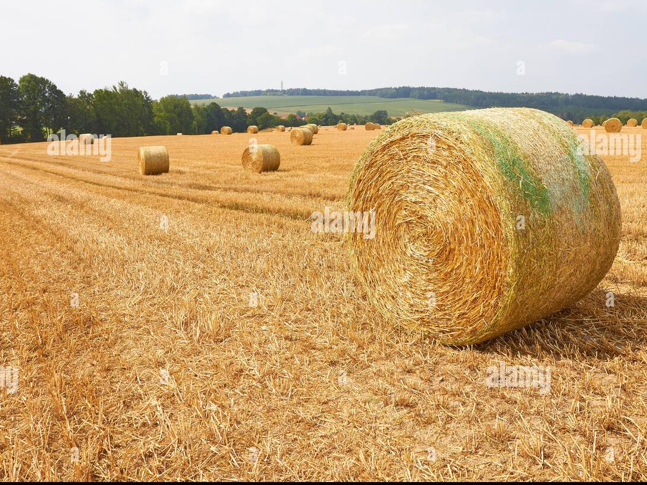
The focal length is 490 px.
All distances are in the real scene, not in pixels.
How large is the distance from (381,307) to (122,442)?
112 inches

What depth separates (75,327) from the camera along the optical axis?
5.26 metres

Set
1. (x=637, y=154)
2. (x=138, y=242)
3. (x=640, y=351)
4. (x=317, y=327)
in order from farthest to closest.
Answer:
1. (x=637, y=154)
2. (x=138, y=242)
3. (x=317, y=327)
4. (x=640, y=351)

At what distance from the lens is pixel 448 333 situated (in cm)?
464

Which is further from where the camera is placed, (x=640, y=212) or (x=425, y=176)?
(x=640, y=212)

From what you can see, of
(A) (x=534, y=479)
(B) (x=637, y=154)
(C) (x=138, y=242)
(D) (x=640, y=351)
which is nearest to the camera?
(A) (x=534, y=479)

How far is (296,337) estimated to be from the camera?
16.0 ft

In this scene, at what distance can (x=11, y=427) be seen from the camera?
3528 mm

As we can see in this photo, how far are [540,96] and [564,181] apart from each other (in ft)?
257

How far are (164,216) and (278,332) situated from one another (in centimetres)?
713

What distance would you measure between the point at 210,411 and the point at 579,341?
327 cm

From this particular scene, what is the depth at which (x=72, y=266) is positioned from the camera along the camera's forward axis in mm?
7562

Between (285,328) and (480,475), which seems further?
(285,328)

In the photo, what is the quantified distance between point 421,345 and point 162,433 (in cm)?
244

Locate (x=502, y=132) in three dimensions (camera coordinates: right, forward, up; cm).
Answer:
(162, 442, 100)

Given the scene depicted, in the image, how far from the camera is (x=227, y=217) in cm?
1090

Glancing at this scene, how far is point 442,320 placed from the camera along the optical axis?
4.66 m

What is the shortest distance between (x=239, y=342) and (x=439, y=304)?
6.46ft

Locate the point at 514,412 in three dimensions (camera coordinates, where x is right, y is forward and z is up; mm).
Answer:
(1357, 3446, -1213)

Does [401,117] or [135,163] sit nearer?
[401,117]

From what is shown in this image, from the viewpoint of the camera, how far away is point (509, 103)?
63645 millimetres

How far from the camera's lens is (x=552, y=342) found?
4462 mm

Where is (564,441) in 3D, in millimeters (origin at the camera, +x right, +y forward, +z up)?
(1527, 3057, -1267)
